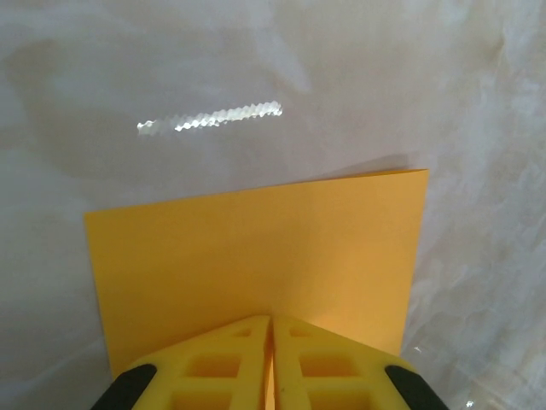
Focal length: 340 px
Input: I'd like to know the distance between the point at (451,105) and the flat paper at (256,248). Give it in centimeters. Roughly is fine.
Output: Approximately 8 centimeters.
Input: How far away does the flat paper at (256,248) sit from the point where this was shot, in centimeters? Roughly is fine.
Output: Estimated at 8 centimeters.
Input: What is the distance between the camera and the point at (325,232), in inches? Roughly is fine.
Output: It's roughly 4 inches from the lens.
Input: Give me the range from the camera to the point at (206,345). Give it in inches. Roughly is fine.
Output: Its depth is about 3 inches.
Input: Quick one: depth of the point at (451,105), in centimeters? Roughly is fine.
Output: 11 centimeters.
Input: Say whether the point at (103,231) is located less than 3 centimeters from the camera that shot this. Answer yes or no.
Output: No
